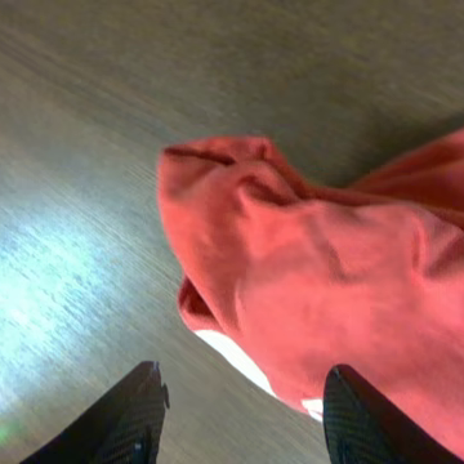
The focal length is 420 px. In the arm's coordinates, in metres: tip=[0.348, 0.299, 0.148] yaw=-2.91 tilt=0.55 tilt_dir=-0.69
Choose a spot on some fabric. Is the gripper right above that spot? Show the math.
Fabric: at (456, 276)
Going straight down, the gripper lands at: (313, 316)
Error right in the image ≈ 0.053 m
Error up in the image ≈ 0.019 m
Image right, in the arm's axes = (cos(yaw), sin(yaw)) = (cos(-2.91), sin(-2.91)) = (-0.973, -0.230)
Image up, in the arm's axes = (-sin(yaw), cos(yaw)) = (0.230, -0.973)
Move = error right × image right + error up × image up = 0.053 × (-0.973, -0.230) + 0.019 × (0.230, -0.973) = (-0.047, -0.031) m
Target = tip + move = (0.348, 0.299) + (-0.047, -0.031) = (0.301, 0.268) m
Length of the move = √((-0.047)² + (-0.031)²) = 0.056 m
Lined up (within 0.02 m)? 0.056 ≥ 0.02, so no
